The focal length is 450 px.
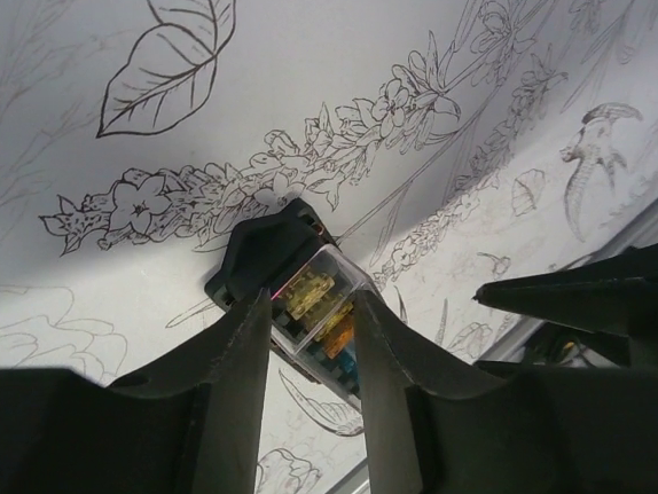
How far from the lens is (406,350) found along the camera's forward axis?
91mm

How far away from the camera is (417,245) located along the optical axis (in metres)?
0.248

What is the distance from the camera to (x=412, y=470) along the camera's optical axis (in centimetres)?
6.2

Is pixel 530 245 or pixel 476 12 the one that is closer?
pixel 476 12

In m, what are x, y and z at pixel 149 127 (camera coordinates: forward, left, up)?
(0.130, 0.053, 0.035)

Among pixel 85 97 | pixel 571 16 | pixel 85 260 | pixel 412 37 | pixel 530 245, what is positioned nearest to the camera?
pixel 85 97

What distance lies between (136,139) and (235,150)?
1.30 inches

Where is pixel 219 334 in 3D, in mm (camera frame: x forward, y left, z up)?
(101, 25, -20)

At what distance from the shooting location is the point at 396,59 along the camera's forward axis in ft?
0.581

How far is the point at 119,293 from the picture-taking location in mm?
149

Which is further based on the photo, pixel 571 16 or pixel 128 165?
pixel 571 16

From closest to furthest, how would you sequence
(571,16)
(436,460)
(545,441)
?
(545,441) → (436,460) → (571,16)

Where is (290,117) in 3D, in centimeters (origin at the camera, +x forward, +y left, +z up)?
(15.9, 1.4, 4.6)

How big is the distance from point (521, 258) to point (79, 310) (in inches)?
12.05

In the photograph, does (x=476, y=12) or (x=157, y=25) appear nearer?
(x=157, y=25)

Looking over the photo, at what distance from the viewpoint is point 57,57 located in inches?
4.28

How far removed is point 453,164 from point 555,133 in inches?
3.99

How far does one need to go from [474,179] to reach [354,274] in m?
0.120

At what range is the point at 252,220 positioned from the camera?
0.169 meters

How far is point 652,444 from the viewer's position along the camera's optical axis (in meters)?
0.031

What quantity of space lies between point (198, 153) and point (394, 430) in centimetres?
10.7

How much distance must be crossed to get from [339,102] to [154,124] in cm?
7.1

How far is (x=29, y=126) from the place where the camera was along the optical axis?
0.111m
